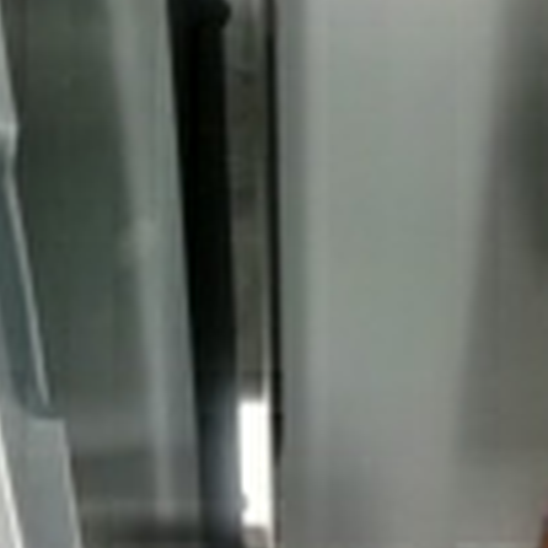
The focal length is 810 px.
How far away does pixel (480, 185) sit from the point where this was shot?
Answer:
Looking through the camera, pixel (480, 185) is about 32.4cm away.
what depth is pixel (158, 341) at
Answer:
The camera is separated from pixel (158, 341) by 35.4cm.
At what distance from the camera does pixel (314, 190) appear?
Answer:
The picture puts pixel (314, 190) at a depth of 32.2cm.
